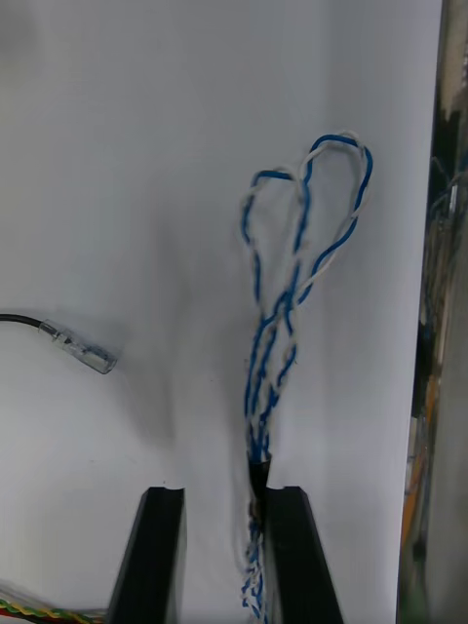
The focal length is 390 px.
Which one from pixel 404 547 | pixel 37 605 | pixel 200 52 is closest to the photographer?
pixel 200 52

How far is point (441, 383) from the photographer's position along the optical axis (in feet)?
0.332

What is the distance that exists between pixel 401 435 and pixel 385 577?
60 mm

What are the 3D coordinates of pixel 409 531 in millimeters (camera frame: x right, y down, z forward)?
(59, 70, 122)

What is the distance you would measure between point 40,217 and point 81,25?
0.044 m

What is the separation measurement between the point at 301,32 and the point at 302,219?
0.128ft

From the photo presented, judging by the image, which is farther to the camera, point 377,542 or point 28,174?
point 377,542

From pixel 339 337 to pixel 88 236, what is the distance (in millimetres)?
71

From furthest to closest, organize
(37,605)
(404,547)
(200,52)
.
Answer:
(37,605), (404,547), (200,52)

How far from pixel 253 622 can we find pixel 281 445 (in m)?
0.083

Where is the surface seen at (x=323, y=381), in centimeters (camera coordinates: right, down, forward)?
(2.7, 2.0, 10.8)

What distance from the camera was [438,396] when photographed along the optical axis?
103 mm

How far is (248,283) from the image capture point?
0.327ft

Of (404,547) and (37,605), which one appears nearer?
(404,547)

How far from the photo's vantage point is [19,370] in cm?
11.3

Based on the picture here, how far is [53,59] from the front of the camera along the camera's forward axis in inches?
3.35

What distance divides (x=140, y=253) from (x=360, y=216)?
55 mm

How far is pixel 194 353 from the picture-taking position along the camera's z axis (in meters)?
0.108

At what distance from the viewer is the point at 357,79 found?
8.3 centimetres

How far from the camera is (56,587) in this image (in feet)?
0.480

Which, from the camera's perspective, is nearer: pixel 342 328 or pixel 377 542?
pixel 342 328

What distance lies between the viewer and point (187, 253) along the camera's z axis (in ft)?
0.322

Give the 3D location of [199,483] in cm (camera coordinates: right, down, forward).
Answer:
(-0.8, 5.5, 12.3)
